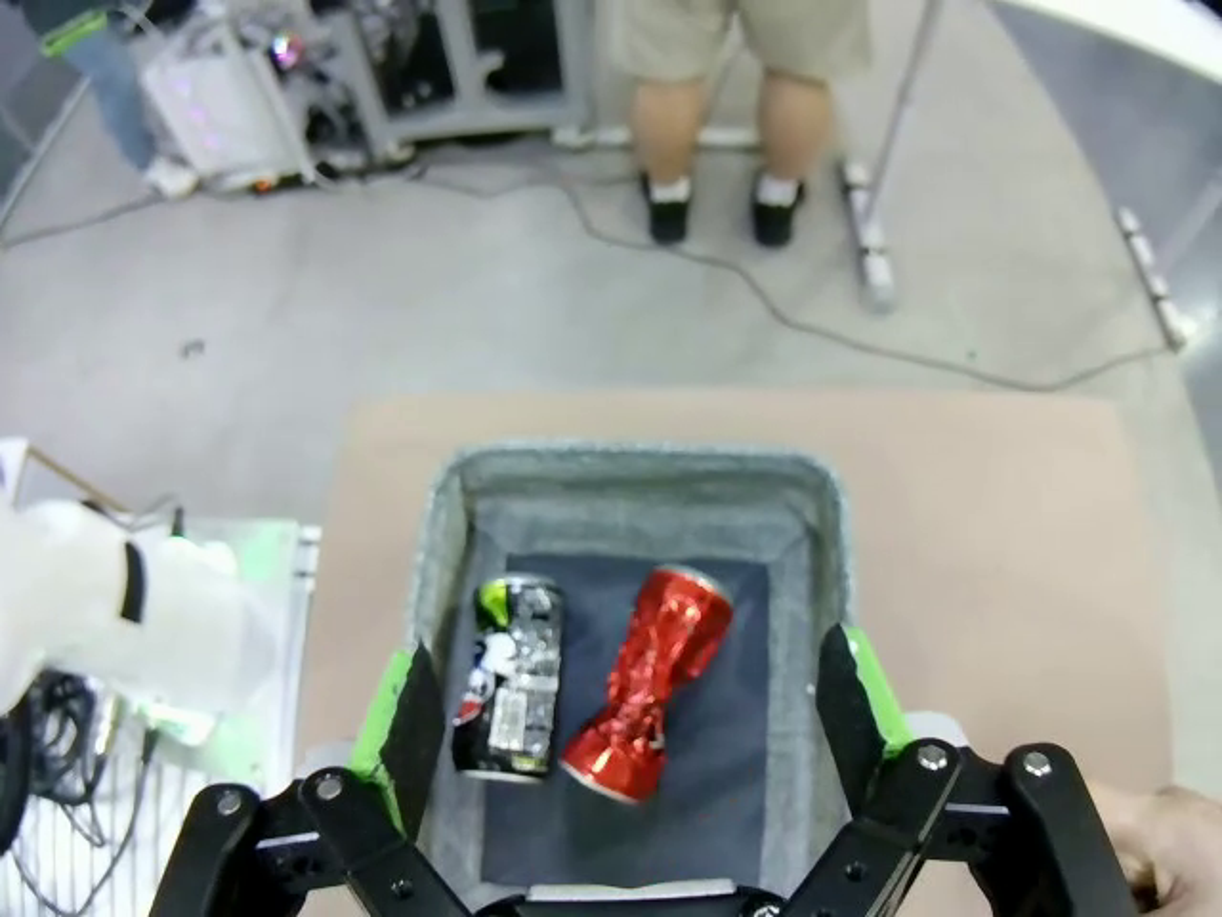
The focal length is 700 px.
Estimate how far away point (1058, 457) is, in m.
0.446
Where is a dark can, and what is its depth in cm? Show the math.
Pixel: (506, 715)
Endpoints: (470, 672), (558, 682)
Apparent span = sqrt((558 - 470)**2 + (682 - 672)**2) = 89 px
Physical span ~ 4.9 cm
Depth = focal length * physical span / apparent span = 700 * 4.9 / 89 = 38.5 cm
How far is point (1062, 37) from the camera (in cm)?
211.6
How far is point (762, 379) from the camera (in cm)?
149.4
